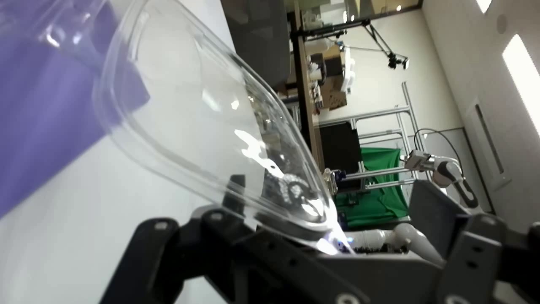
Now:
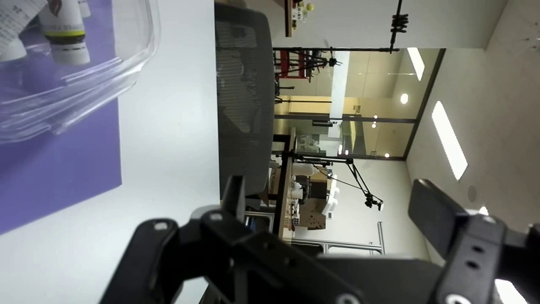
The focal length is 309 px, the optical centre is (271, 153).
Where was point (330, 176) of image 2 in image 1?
[343, 49]
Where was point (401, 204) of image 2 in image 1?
[422, 58]
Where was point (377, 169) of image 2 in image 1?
[392, 26]
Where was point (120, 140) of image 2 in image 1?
[127, 43]
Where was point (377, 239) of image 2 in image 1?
[403, 100]
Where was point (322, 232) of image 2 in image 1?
[346, 108]
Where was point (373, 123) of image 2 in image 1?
out of view
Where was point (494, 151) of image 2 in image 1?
out of view
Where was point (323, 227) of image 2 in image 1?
[344, 103]
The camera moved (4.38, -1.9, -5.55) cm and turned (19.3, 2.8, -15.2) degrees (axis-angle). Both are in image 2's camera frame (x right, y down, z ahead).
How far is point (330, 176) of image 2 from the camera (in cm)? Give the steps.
In image 1: (343, 49)
Lens distortion: small
Without the rotation = (343, 49) rotated by (-19.3, -2.8, 15.2) degrees = (335, 175)
Shift in x = 335 - 330 = 5 px, too small to triangulate
Depth ≈ 423.8 cm
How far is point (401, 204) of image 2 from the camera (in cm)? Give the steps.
In image 1: (422, 58)
Lens distortion: small
Without the rotation = (422, 58) rotated by (-19.3, -2.8, 15.2) degrees = (406, 203)
Shift in x = 406 - 401 = 5 px, too small to triangulate
Depth ≈ 491.1 cm
